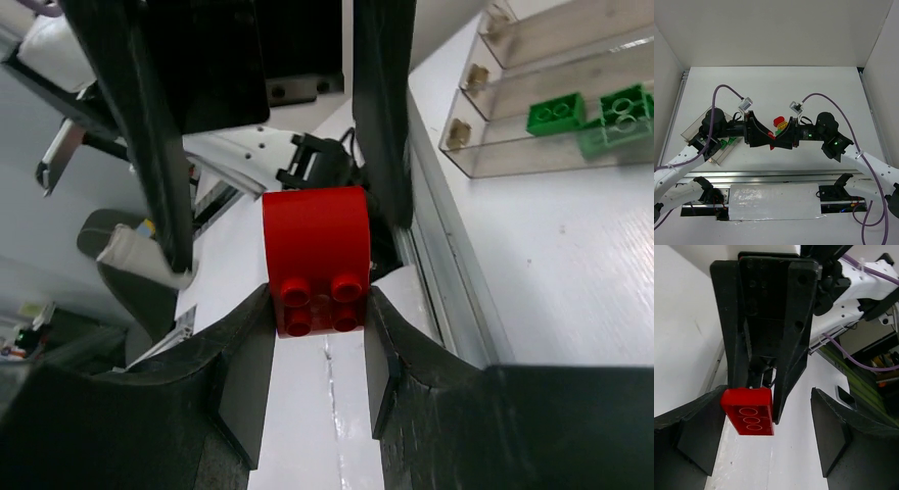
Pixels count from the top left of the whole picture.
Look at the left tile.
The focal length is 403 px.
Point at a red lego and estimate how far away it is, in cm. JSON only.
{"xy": [315, 256], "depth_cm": 12.1}
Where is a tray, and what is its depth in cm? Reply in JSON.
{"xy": [531, 41], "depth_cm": 48.2}
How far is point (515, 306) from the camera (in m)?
0.36
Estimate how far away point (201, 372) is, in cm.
7.0
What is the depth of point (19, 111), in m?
2.27
